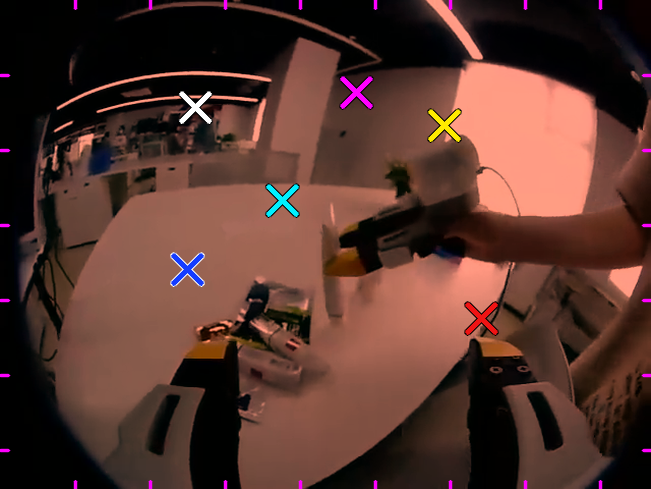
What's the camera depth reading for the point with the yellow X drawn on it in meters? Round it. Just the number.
2.0

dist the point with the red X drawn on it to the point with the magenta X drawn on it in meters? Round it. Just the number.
3.5

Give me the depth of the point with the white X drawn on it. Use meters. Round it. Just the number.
3.4

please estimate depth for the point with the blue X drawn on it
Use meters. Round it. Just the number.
0.4

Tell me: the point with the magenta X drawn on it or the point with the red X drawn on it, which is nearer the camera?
point with the red X drawn on it

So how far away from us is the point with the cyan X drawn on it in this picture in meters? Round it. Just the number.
0.9

